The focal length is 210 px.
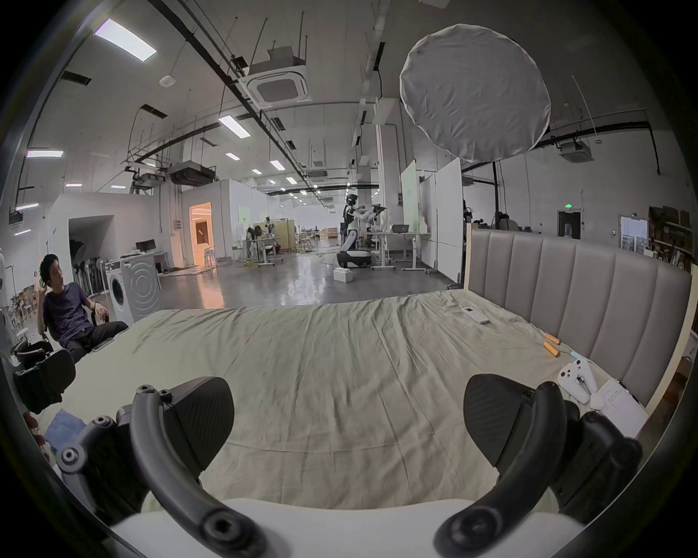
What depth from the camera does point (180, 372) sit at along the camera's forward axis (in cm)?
45.5

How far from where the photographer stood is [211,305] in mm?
2639

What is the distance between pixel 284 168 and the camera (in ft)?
22.631

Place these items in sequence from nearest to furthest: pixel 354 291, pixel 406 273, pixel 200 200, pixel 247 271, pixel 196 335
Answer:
pixel 196 335
pixel 354 291
pixel 406 273
pixel 247 271
pixel 200 200

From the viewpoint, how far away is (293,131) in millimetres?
5851

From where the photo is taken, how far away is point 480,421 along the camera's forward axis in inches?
2.53

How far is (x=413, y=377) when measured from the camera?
47.2 centimetres

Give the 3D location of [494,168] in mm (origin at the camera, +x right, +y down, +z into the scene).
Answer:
(1053, -803, 1108)

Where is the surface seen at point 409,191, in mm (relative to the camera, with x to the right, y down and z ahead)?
(1267, -1849, 3989)

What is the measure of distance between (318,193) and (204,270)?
4.701 meters

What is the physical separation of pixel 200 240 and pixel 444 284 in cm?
785.6

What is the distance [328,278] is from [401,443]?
11.371 ft

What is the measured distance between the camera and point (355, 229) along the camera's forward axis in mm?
4055

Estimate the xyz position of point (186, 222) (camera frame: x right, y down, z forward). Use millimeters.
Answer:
(-5938, -2055, 5802)

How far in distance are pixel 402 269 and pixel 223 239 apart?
234.65 inches

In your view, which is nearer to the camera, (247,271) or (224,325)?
(224,325)

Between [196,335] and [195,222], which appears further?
[195,222]

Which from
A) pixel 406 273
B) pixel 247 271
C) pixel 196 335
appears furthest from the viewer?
pixel 247 271

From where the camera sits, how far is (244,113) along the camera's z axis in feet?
10.703

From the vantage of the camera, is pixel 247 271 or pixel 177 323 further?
pixel 247 271

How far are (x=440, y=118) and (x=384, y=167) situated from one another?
17.063ft

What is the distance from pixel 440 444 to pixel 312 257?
609.1 centimetres

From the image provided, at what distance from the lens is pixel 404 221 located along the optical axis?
4.382m
